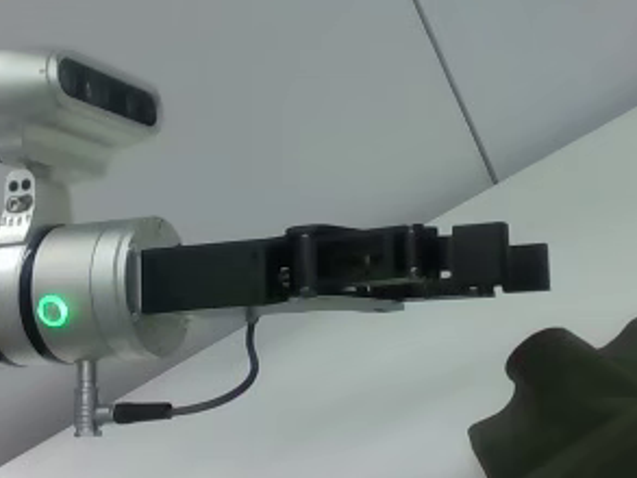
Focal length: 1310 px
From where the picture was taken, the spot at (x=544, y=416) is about 60.4 cm away.
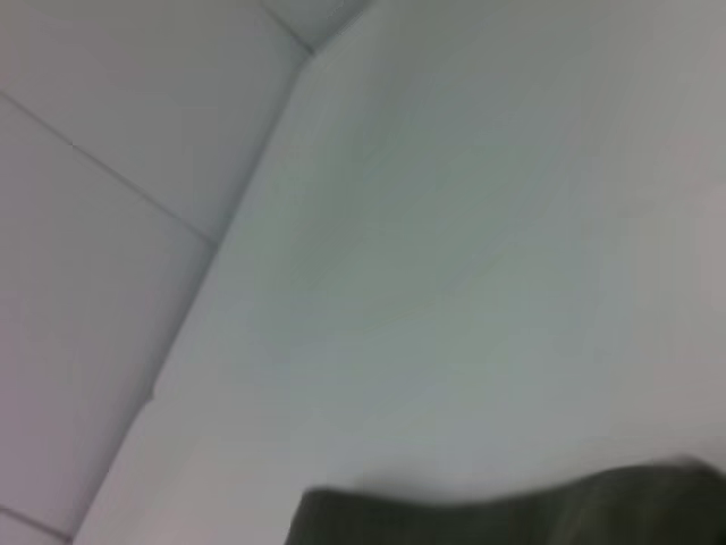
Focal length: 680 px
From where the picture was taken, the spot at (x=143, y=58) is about 88.2 cm away.
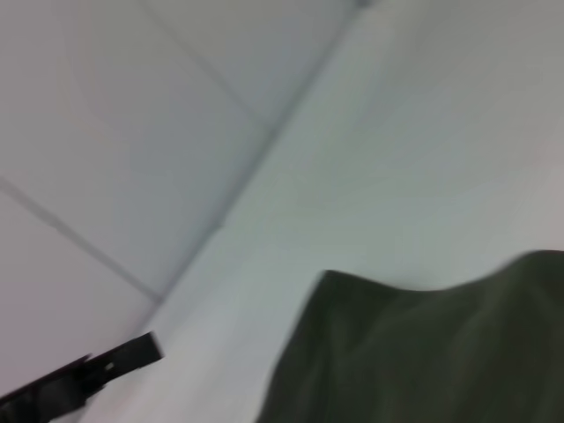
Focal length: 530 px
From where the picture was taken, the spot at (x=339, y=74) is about 90.5 cm away.
